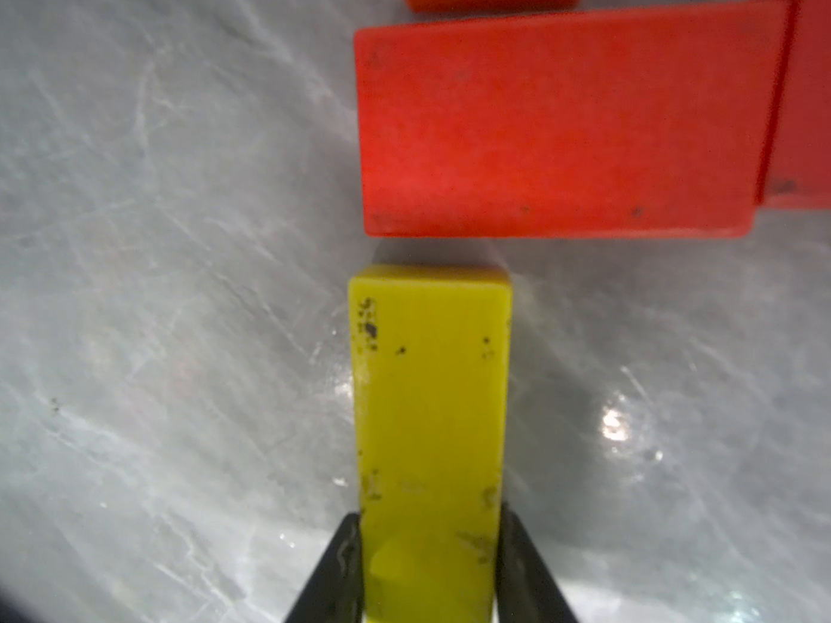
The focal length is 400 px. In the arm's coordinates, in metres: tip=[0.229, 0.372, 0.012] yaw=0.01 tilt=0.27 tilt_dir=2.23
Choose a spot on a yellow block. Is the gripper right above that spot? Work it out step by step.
Yellow block: pixel (427, 316)
Where the gripper would land: (418, 536)
Gap right in the image ≈ 0.005 m
Gap up in the image ≈ 0.055 m
Image right, in the arm's axes = (cos(yaw), sin(yaw)) = (cos(0.01), sin(0.01)) = (1.000, 0.010)
Image up, in the arm's axes = (-sin(yaw), cos(yaw)) = (-0.010, 1.000)
Move = gap right × image right + gap up × image up = 0.005 × (1.000, 0.010) + 0.055 × (-0.010, 1.000) = (0.004, 0.055) m
Goal = tip + move = (0.229, 0.372) + (0.004, 0.055) = (0.233, 0.427) m
Length of the move = √(0.004² + 0.055²) = 0.055 m
Lined up (within 0.02 m)? 0.055 ≥ 0.02, so no
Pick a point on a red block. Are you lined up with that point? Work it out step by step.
Red block: pixel (558, 124)
Where the gripper would land: (418, 536)
Gap right in the image ≈ 0.023 m
Gap up in the image ≈ 0.083 m
Image right, in the arm's axes = (cos(yaw), sin(yaw)) = (cos(0.01), sin(0.01)) = (1.000, 0.010)
Image up, in the arm's axes = (-sin(yaw), cos(yaw)) = (-0.010, 1.000)
Move = gap right × image right + gap up × image up = 0.023 × (1.000, 0.010) + 0.083 × (-0.010, 1.000) = (0.022, 0.083) m
Goal = tip + move = (0.229, 0.372) + (0.022, 0.083) = (0.251, 0.455) m
Length of the move = √(0.022² + 0.083²) = 0.086 m
Lined up (within 0.02 m)? 0.086 ≥ 0.02, so no
